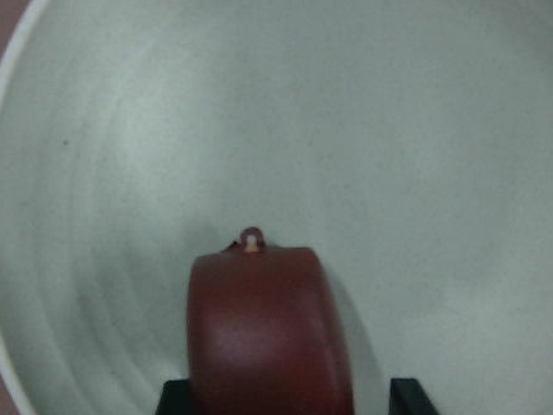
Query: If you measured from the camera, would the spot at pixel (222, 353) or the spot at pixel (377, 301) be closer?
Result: the spot at pixel (222, 353)
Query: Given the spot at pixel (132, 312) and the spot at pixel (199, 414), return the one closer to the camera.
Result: the spot at pixel (199, 414)
